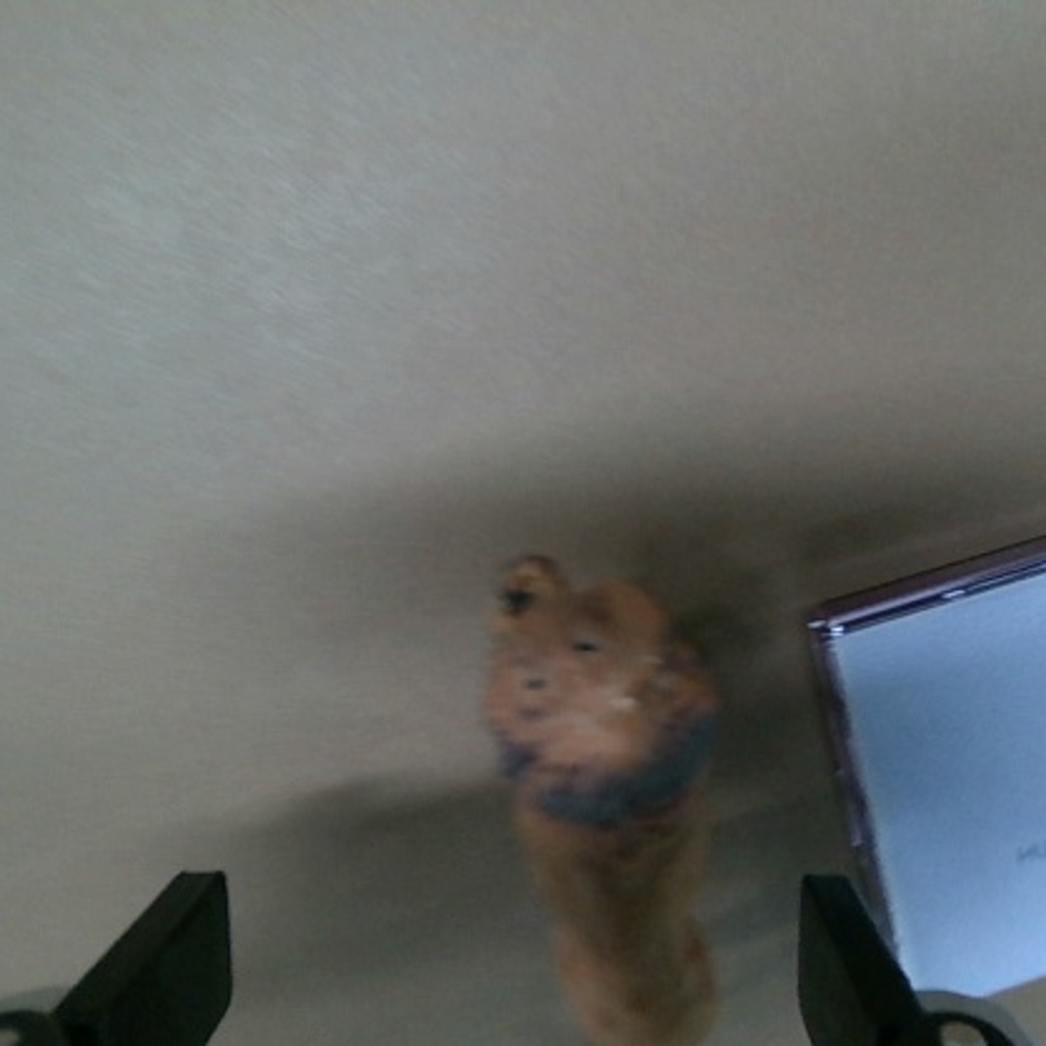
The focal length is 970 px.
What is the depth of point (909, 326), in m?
0.195
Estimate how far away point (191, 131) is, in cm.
17.7
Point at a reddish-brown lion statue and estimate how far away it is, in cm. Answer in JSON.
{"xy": [611, 844], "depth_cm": 14.8}
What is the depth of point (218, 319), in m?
0.183
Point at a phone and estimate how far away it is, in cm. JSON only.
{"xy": [1032, 759], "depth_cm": 19.6}
